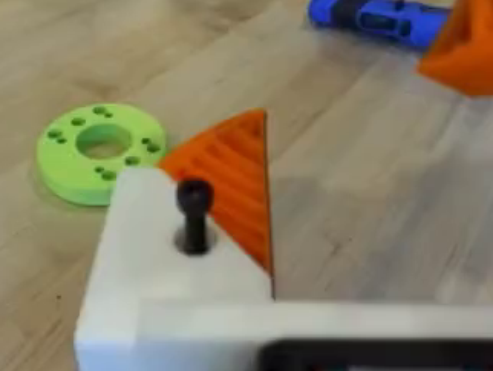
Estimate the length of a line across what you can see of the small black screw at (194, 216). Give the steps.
True size ≈ 1.8 cm
Edge pixels: (194, 180), (194, 255)
Apparent size = 255 - 180 = 75 px
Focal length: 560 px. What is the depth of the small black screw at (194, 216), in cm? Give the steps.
Depth = focal length * true size / apparent size = 560 * 1.8 / 75 = 13.4 cm
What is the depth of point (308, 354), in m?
0.099
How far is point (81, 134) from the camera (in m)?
0.392
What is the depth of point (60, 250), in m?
0.334
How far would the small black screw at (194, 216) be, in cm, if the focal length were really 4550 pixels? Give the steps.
Depth = focal length * true size / apparent size = 4550 * 1.8 / 75 = 109.2 cm
